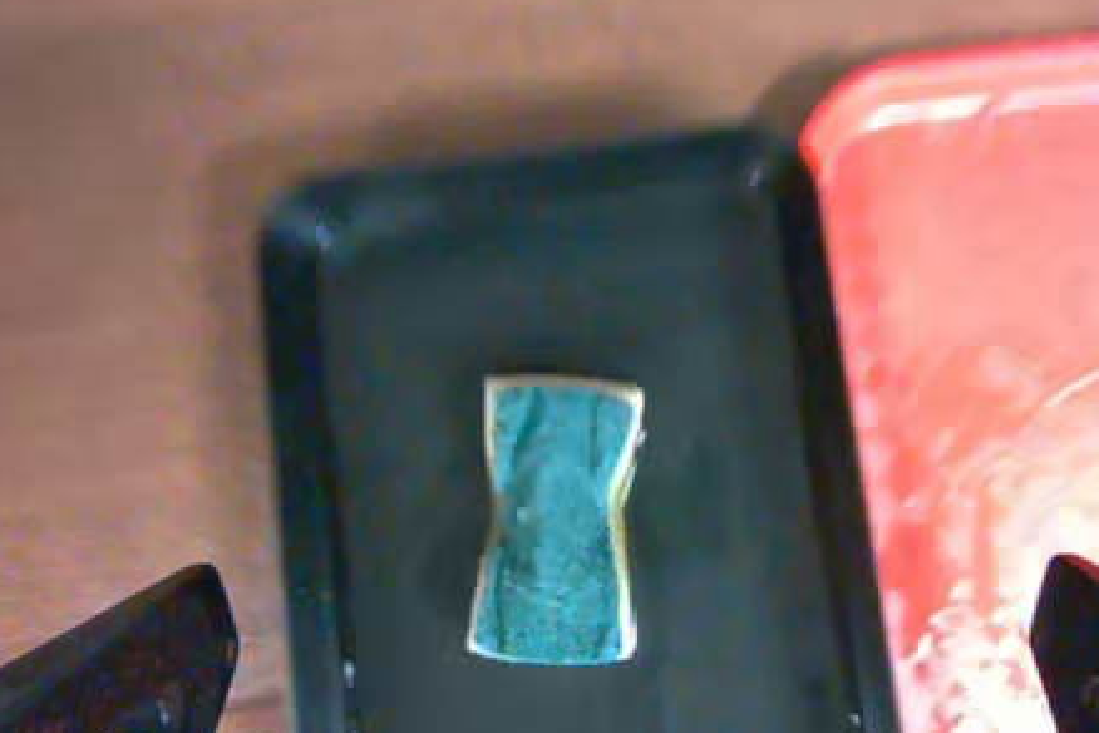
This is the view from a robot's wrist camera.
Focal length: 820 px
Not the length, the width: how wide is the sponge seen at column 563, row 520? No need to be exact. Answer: roughly 46 mm
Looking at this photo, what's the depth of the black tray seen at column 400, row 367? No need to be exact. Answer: roughly 301 mm
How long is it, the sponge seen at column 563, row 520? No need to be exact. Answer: roughly 94 mm
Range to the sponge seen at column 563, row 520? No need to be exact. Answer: roughly 270 mm
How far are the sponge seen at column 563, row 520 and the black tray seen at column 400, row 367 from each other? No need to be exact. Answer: roughly 86 mm
